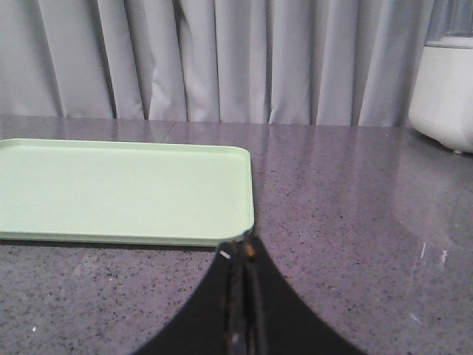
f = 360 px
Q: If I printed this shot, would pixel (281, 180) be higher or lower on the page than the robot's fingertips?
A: higher
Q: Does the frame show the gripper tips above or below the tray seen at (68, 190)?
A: below
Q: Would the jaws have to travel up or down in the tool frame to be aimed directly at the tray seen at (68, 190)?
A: down
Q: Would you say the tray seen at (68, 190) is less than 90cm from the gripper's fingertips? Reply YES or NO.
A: YES
